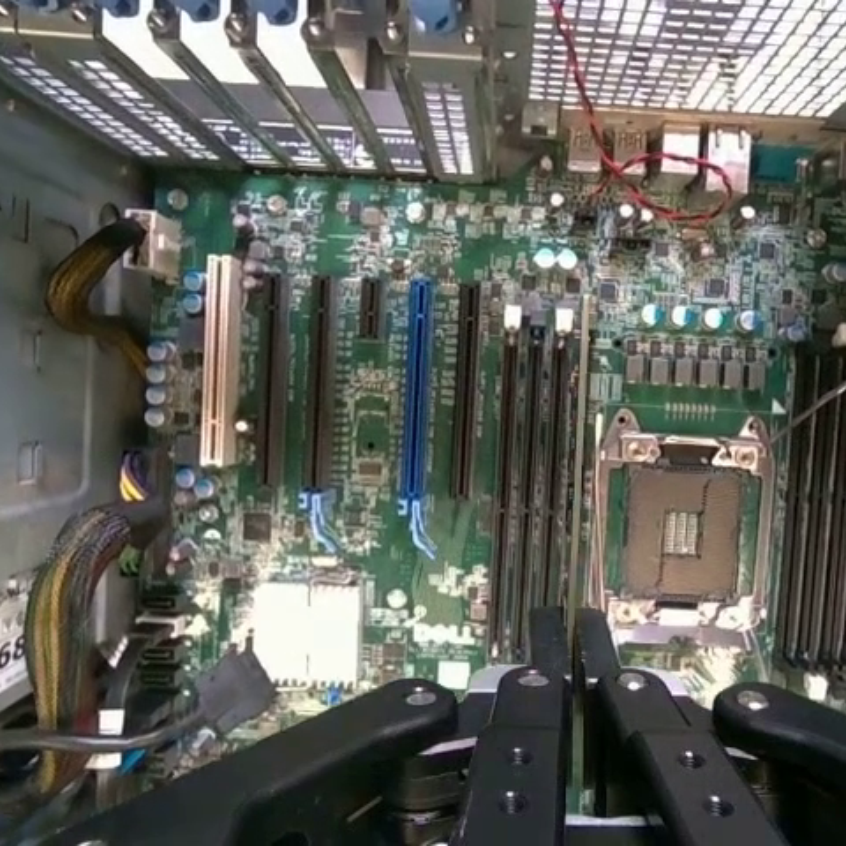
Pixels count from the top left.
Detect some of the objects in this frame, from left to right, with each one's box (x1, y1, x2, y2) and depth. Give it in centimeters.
- multicolored cable bundle: [25, 508, 130, 795], 21.4 cm
- multicolored cable bundle: [46, 219, 148, 375], 22.2 cm
- black cable connector: [109, 495, 171, 550], 23.0 cm
- multicolored cable bundle: [120, 451, 150, 502], 25.7 cm
- black cable connector: [194, 650, 277, 735], 24.0 cm
- red wire: [548, 0, 733, 224], 26.9 cm

